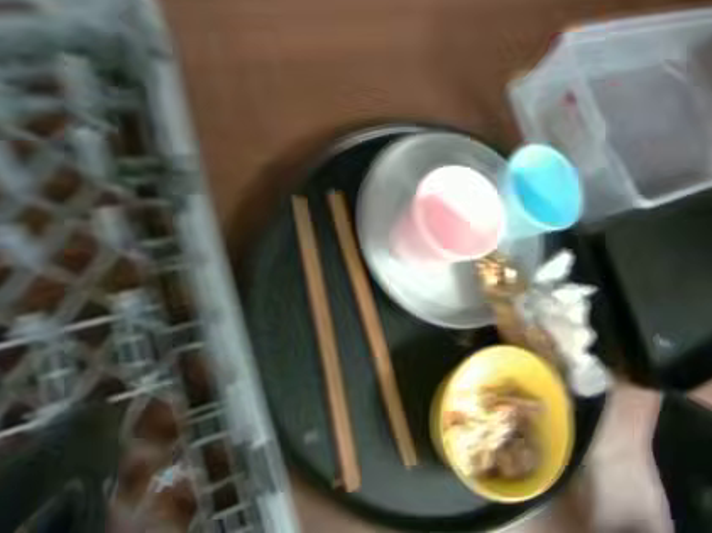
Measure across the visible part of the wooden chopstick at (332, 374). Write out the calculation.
Actual size: about 24.2 cm
Edges: (300, 197), (353, 490)
Size in pixels = sqrt((353 - 300)^2 + (490 - 197)^2) = 298 px
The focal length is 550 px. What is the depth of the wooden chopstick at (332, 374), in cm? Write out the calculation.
Depth = focal length * actual size / size in pixels = 550 * 24.2 / 298 = 44.7 cm
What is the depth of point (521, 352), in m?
0.465
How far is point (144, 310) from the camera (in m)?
0.398
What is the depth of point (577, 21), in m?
0.685
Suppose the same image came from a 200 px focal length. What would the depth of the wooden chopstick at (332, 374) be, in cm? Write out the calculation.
Depth = focal length * actual size / size in pixels = 200 * 24.2 / 298 = 16.2 cm
